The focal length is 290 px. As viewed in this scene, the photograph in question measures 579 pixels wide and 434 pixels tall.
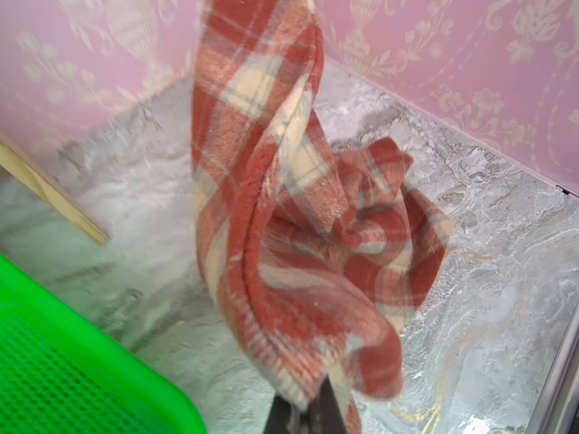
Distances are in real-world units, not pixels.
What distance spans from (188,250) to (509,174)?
1.606 feet

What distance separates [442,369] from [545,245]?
0.733ft

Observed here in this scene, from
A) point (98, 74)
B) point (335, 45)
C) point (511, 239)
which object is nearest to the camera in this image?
point (511, 239)

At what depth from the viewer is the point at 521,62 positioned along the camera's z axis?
0.420 m

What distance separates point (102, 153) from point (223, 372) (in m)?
0.385

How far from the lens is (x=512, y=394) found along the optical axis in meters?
0.299

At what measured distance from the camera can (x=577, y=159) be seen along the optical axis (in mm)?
442

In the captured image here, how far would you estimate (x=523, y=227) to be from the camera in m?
0.391

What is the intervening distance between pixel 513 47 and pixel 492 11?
0.194ft

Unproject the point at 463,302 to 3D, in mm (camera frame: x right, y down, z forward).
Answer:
(212, 97, 346)

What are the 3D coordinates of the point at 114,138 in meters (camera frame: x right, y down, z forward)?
(-0.295, -0.126, 0.508)

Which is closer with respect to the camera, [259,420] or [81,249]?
[259,420]

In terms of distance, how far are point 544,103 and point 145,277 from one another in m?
0.628

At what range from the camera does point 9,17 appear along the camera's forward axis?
0.384 meters

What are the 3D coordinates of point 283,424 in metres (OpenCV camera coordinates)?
(-0.001, 0.045, 0.069)

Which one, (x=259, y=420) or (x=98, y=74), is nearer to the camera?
(x=259, y=420)

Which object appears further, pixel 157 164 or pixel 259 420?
pixel 157 164

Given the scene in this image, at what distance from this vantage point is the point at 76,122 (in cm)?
50.5

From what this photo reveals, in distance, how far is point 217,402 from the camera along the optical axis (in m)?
0.311

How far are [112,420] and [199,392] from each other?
0.277 ft

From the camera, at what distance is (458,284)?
35.7 centimetres

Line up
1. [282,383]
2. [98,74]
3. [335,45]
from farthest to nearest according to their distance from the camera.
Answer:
[335,45] → [98,74] → [282,383]

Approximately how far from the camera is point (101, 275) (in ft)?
1.271
